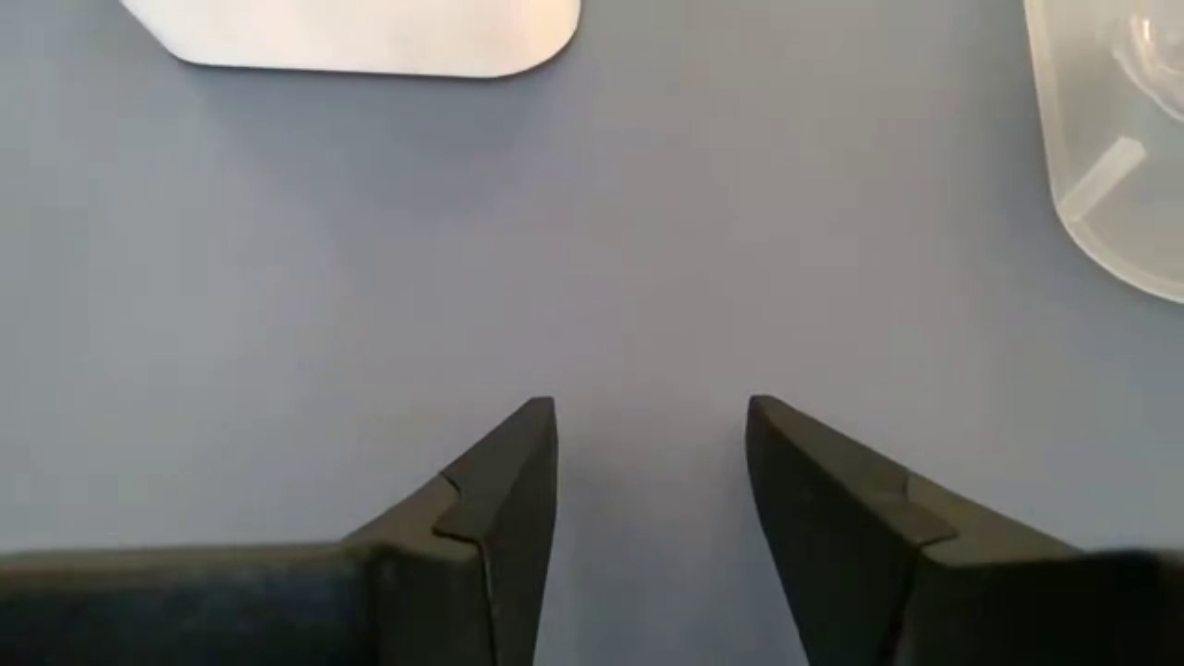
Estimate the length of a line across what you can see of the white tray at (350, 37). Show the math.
True span ≈ 11.1 cm
Opposite edges: (158, 39), (570, 39)
Span in the image = 570 - 158 = 412 px
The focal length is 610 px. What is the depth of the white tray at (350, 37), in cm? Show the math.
Distance = focal length * true span / span in the image = 610 * 11.1 / 412 = 16.4 cm
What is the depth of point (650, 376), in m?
0.13
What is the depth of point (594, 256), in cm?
14.5
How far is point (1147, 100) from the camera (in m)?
0.12
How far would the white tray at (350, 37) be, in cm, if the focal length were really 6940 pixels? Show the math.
Distance = focal length * true span / span in the image = 6940 * 11.1 / 412 = 187.0 cm
